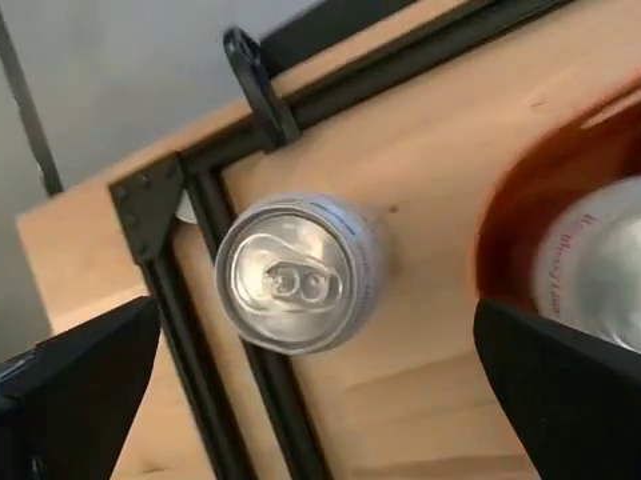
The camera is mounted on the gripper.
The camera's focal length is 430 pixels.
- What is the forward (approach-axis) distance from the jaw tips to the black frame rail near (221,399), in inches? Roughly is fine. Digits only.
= 6
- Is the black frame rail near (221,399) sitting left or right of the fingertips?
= left
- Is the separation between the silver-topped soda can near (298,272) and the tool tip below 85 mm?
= yep
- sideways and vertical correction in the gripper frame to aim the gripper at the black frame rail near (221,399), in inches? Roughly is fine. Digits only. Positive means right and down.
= [-2, 6]
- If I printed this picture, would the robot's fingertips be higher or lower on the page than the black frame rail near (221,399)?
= higher
